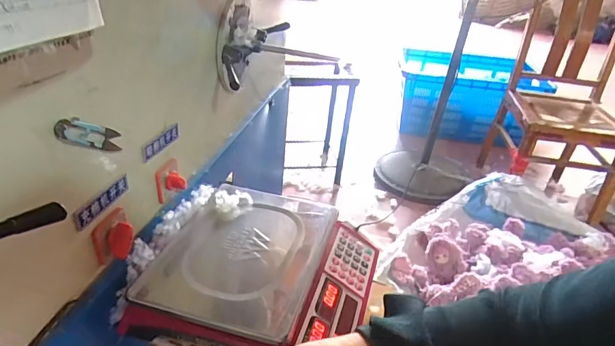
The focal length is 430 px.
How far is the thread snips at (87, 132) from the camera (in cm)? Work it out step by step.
Endpoints: (53, 127), (121, 148)
True span ≈ 8.4 cm
Apparent span = sqrt((121 - 53)^2 + (148 - 127)^2) = 71 px
Depth = focal length * true span / apparent span = 430 * 8.4 / 71 = 50.9 cm
